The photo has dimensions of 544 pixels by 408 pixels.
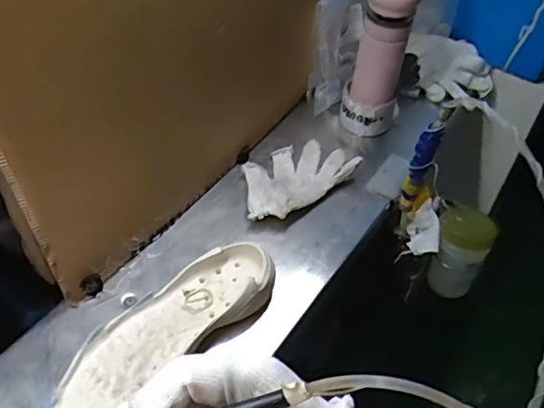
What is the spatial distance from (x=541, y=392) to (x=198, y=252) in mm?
418

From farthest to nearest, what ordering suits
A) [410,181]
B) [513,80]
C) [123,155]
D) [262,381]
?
[513,80]
[410,181]
[123,155]
[262,381]

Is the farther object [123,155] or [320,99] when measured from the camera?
[320,99]

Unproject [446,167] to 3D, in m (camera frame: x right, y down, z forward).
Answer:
(0.374, -0.077, 1.204)

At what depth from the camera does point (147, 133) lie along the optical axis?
0.694 meters

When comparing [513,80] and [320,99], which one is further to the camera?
[513,80]

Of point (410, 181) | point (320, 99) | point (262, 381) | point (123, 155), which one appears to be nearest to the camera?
point (262, 381)

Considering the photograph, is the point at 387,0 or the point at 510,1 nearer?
the point at 387,0

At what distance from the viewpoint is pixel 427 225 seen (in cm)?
81.9

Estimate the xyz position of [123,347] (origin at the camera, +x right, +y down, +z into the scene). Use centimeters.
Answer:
(-15.9, 15.3, 60.7)

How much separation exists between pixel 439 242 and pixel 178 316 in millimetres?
390

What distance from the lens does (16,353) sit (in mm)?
612

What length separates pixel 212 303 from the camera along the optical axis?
2.108ft

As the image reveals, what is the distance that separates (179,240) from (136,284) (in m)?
0.082

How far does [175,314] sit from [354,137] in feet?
1.390

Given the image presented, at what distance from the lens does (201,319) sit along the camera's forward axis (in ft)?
2.071

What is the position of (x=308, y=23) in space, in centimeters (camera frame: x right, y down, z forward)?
(5.0, -24.9, 77.9)

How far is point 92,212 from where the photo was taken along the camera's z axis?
2.160 ft

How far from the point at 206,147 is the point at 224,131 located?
1.43 inches

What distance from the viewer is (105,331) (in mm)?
611

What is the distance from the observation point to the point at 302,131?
93.7 centimetres

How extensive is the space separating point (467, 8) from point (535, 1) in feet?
0.415

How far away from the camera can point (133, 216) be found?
695mm
